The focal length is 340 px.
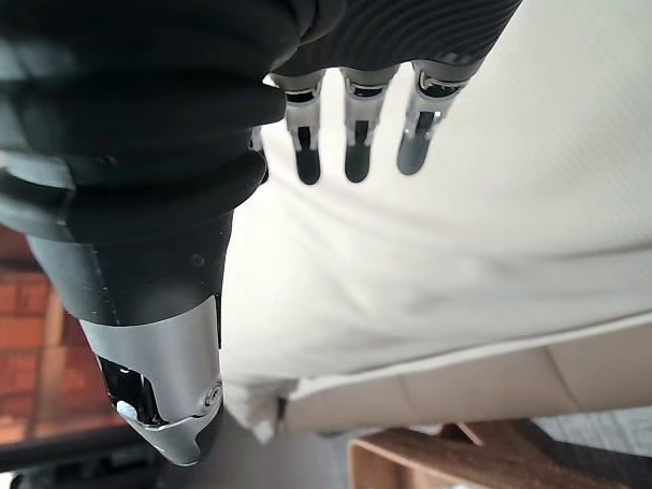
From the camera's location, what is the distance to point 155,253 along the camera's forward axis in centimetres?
5.9

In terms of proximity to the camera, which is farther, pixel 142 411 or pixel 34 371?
pixel 34 371

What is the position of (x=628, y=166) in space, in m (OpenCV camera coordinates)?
(0.188, -0.048, 0.225)

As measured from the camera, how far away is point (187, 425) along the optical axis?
3.31 inches

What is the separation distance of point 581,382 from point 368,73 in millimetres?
428

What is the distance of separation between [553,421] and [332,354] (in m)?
0.394

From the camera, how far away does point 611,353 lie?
1.152 feet

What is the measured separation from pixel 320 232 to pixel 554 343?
285mm

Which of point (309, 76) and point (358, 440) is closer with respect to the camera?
point (309, 76)

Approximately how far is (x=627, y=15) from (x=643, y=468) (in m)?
0.601

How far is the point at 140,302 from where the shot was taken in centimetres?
6.4

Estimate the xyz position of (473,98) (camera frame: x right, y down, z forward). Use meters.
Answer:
(0.110, -0.109, 0.270)

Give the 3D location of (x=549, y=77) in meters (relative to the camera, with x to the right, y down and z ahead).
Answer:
(0.145, -0.108, 0.237)

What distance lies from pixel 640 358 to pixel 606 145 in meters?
0.241

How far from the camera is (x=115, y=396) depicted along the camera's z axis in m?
0.078

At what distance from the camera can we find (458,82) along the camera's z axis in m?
0.118

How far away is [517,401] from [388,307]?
0.705 feet

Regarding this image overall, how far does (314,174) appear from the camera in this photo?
7.03 inches

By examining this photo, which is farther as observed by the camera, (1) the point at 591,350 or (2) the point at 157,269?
(1) the point at 591,350

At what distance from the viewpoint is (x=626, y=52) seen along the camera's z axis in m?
0.210

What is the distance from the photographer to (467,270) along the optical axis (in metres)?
0.314

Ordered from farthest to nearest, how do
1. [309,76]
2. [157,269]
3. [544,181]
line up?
[544,181] → [309,76] → [157,269]

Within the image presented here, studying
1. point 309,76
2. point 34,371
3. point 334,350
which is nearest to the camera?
point 309,76
